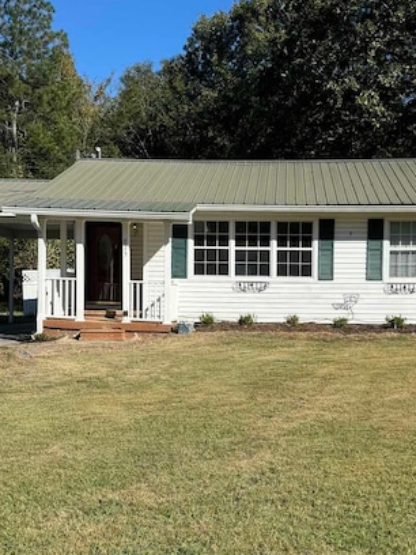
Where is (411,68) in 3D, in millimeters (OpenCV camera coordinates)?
(5717, -5842, 20568)

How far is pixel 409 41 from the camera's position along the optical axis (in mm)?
21177

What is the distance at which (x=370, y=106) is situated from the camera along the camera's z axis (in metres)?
20.5

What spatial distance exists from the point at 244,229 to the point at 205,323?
233cm

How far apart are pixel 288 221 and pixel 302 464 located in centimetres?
1147

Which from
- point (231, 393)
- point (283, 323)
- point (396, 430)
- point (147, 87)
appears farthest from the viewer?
point (147, 87)

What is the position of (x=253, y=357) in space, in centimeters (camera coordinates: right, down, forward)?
(76, 132, 1199)

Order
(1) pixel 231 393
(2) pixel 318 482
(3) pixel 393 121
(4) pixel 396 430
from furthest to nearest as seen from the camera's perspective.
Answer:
(3) pixel 393 121, (1) pixel 231 393, (4) pixel 396 430, (2) pixel 318 482

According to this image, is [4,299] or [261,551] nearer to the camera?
[261,551]

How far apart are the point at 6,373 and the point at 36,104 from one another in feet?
87.4

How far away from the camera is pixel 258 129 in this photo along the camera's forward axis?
1096 inches

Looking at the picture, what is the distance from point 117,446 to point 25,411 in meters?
1.95

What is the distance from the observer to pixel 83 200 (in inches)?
635

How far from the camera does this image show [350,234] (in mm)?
16264

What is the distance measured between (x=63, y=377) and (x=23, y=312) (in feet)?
51.5

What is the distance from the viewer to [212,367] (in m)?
10.7

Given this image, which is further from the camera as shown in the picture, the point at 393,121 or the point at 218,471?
the point at 393,121

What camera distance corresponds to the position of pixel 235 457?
18.3 ft

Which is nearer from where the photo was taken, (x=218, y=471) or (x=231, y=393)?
(x=218, y=471)

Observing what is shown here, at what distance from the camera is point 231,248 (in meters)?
16.6

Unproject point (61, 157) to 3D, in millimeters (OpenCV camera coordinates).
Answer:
(-6438, -5289, 32891)

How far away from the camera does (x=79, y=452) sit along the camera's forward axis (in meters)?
5.87

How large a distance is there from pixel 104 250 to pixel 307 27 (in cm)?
1005
